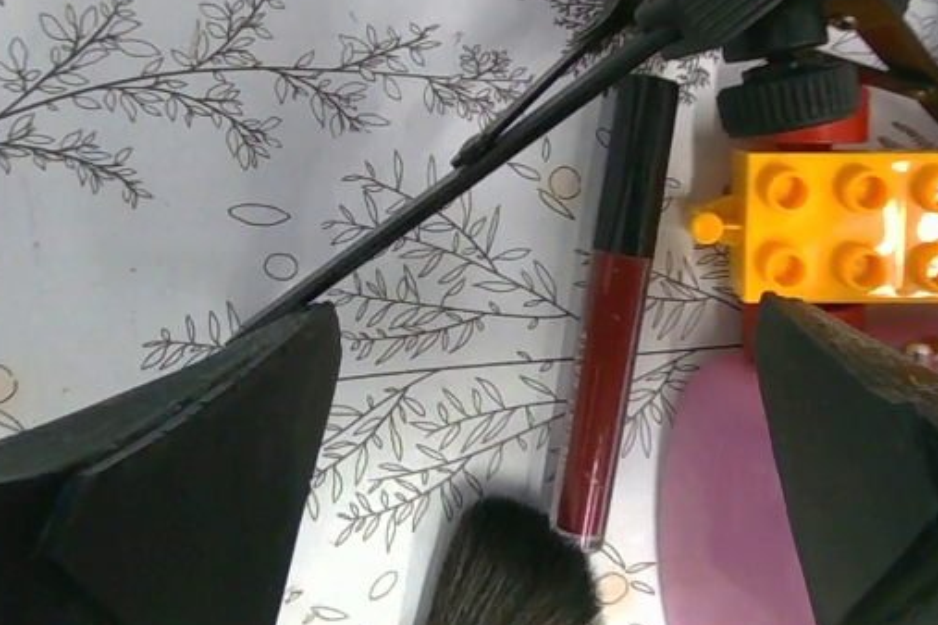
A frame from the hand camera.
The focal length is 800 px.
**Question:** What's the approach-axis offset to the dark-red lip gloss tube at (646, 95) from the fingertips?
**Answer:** 4.6 cm.

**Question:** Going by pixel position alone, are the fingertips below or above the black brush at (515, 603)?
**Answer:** Above.

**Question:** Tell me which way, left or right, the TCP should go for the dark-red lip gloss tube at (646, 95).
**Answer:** Right.

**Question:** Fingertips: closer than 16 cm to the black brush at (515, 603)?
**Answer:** Yes.

